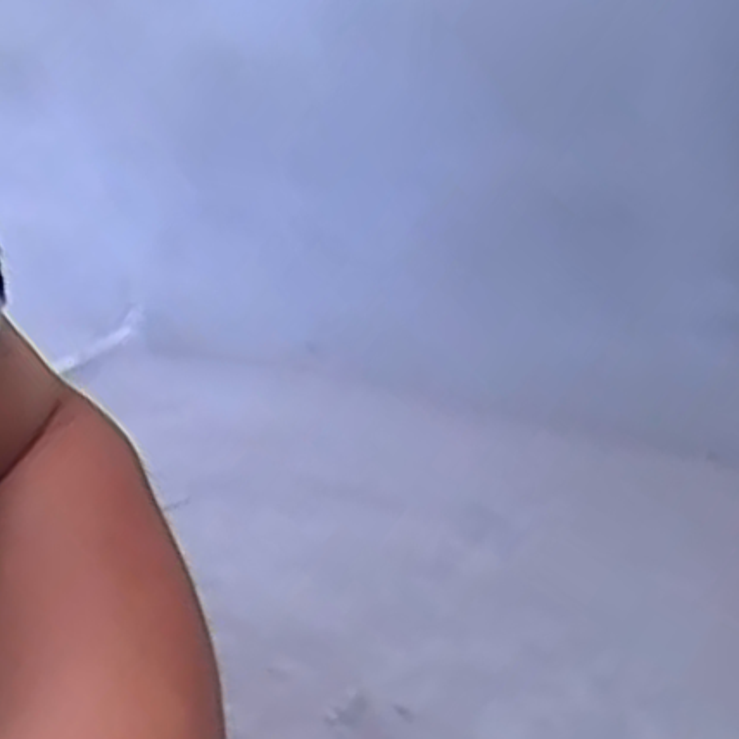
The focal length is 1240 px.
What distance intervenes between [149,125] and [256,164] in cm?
14.8

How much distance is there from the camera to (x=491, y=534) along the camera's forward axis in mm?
1092

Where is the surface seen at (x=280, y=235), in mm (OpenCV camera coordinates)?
(-108, -161, 1525)

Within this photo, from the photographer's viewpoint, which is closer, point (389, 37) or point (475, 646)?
point (475, 646)

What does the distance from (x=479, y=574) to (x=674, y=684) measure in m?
0.21

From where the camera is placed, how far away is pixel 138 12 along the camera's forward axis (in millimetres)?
1483

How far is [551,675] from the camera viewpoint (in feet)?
2.81

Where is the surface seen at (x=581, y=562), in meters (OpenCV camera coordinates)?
(0.181, 0.165, 1.059)

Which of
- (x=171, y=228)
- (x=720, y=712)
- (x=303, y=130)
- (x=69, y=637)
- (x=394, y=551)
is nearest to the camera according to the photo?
(x=69, y=637)

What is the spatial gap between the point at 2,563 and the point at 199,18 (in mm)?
1208

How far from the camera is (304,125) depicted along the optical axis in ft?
4.69

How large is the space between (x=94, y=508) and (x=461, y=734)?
522mm

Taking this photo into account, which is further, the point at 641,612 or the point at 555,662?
the point at 641,612

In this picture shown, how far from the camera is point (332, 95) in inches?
54.86

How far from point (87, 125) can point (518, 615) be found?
91.5 centimetres

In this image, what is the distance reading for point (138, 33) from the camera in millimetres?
1497

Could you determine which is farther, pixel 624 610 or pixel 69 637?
pixel 624 610

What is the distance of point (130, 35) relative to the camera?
150.0 centimetres

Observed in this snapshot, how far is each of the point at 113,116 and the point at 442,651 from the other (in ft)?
2.98

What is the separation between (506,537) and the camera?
108.9 centimetres

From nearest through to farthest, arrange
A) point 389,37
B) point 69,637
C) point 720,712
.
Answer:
1. point 69,637
2. point 720,712
3. point 389,37

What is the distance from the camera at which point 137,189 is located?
5.198 feet

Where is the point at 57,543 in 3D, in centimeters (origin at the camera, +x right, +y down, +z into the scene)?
(-8.6, 4.8, 34.0)
